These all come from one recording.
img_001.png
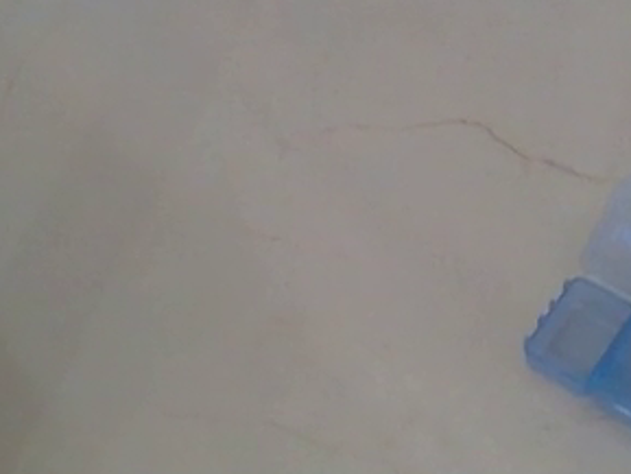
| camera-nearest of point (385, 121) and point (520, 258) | point (520, 258) |
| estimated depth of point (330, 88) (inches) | 16.9 |
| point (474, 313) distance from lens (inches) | 13.6 |
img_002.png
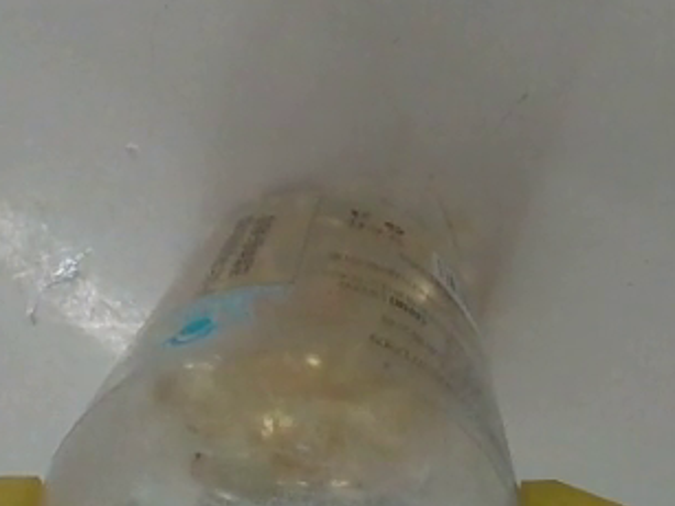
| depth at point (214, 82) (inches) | 5.3 |
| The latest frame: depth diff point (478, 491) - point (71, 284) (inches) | -2.6 |
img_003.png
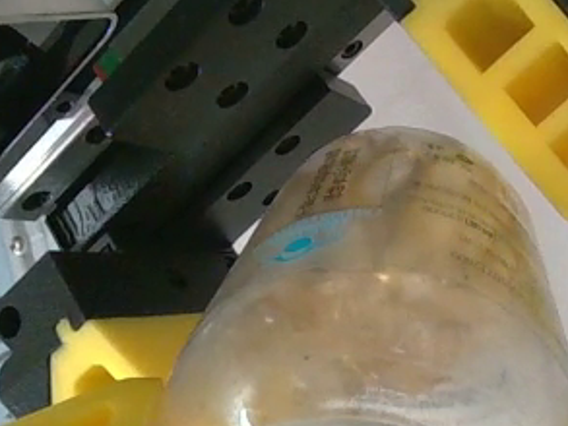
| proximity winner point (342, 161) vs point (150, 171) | point (342, 161) |
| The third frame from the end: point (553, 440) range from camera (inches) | 12.1 |
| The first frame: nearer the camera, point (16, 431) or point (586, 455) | point (586, 455) |
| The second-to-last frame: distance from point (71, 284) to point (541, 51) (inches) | 3.4 |
